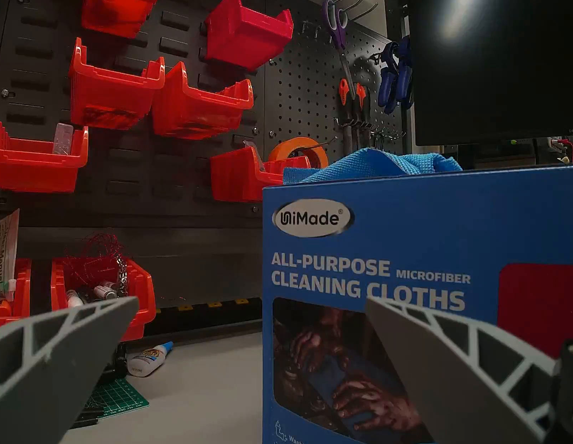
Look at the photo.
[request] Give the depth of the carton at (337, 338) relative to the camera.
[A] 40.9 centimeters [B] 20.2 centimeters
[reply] [B] 20.2 centimeters
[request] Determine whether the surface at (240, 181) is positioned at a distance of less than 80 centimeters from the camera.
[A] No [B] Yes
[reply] [B] Yes
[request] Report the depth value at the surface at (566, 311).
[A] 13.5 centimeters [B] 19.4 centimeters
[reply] [A] 13.5 centimeters
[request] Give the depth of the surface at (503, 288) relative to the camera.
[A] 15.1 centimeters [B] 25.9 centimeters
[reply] [A] 15.1 centimeters
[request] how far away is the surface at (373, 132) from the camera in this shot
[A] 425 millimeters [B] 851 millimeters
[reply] [B] 851 millimeters
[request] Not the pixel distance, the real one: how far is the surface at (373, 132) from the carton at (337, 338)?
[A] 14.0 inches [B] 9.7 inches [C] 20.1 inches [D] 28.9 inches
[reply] [D] 28.9 inches
